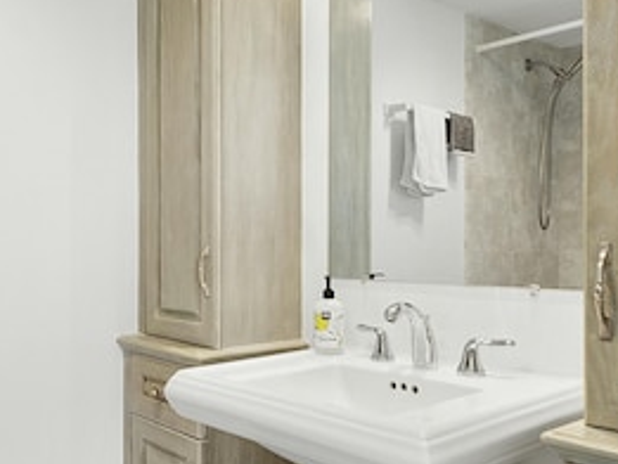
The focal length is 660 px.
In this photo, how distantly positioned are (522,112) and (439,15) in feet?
1.23

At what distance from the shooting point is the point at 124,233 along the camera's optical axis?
2.06m

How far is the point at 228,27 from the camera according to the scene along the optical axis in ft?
6.01

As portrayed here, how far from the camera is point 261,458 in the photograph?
1.85 meters

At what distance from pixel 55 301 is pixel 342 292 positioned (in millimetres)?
851

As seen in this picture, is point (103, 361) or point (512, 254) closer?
point (512, 254)

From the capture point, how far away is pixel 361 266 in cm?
192

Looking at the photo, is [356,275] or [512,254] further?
[356,275]

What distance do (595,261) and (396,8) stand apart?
110 cm

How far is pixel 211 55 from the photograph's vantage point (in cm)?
181

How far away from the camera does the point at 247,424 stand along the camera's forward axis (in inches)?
48.7

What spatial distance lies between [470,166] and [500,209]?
0.14 m

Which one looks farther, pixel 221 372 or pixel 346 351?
pixel 346 351

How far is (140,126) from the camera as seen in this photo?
209cm

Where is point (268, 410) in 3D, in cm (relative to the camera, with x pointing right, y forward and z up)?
(-8, 120, -33)

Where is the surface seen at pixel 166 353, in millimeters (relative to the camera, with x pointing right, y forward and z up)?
(-406, 1798, -344)

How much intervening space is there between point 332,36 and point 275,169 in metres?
0.41

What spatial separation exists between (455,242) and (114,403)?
1.14 meters

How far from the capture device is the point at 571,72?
5.14ft

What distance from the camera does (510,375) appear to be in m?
1.53

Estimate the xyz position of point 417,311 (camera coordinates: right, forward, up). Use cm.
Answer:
(25, 168, -20)
